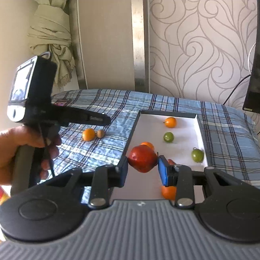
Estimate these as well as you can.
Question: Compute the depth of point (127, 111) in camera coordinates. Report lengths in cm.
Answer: 51.1

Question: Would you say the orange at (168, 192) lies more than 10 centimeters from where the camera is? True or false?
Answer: true

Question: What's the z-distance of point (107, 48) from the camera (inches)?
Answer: 24.1

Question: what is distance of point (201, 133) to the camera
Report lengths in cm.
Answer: 33.9

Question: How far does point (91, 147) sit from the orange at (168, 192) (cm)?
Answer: 23.0

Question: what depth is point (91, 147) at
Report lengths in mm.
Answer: 379

